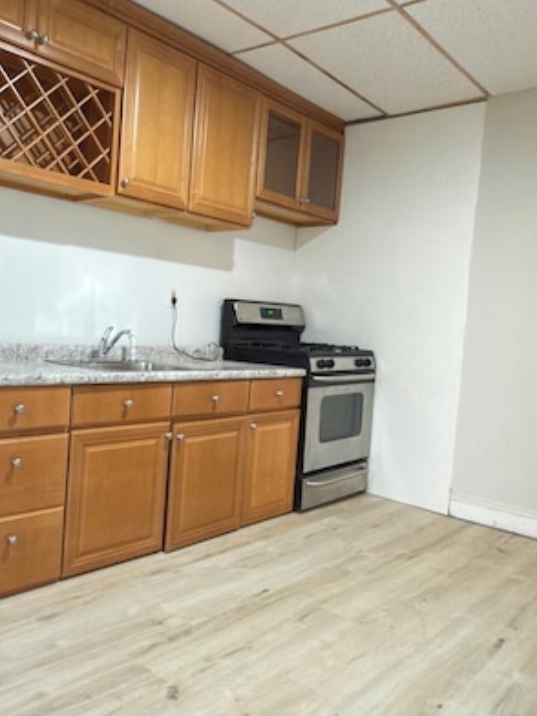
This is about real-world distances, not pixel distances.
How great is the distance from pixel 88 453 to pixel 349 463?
2085 millimetres

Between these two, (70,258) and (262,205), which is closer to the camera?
(70,258)

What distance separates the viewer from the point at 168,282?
3.55 m

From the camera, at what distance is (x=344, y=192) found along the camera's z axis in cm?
438

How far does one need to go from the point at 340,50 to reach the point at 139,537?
2578 millimetres

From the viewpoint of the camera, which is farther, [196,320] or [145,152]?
[196,320]

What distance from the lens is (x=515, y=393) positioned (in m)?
3.77

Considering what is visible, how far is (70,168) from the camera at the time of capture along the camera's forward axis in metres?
2.64

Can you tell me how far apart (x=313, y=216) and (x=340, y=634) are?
2.73 metres

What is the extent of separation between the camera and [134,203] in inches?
117

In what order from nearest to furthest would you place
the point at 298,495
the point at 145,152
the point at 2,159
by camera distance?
the point at 2,159 → the point at 145,152 → the point at 298,495

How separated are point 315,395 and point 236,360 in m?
0.56

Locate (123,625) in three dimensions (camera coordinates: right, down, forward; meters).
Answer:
(-0.52, 0.93, 2.15)

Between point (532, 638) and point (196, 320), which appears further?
point (196, 320)

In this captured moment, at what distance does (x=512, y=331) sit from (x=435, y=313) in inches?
17.8

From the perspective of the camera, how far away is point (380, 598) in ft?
8.69

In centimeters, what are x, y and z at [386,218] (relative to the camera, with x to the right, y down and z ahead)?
(73, -92, 421)

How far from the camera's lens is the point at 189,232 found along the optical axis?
12.0 feet

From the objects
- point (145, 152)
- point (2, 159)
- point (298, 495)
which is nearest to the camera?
point (2, 159)

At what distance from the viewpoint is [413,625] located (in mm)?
2443

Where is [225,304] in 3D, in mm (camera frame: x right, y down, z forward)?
(-305, -346, 3946)

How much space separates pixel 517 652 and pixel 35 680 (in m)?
1.64

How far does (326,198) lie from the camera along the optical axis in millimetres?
4254
